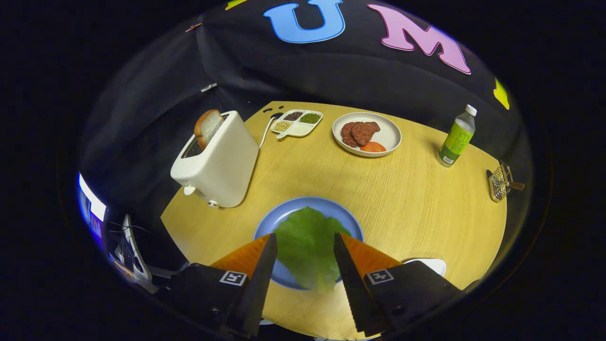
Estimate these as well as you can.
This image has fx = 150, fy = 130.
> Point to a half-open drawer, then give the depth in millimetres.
I don't see any half-open drawer in this image.
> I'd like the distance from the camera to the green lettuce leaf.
The green lettuce leaf sits about 247 millimeters away.
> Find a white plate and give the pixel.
(389, 135)
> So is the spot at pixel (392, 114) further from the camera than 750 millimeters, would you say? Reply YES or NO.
NO
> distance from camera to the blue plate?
292 millimeters or so.
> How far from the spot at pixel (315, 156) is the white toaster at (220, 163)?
It comes to 243 millimeters.
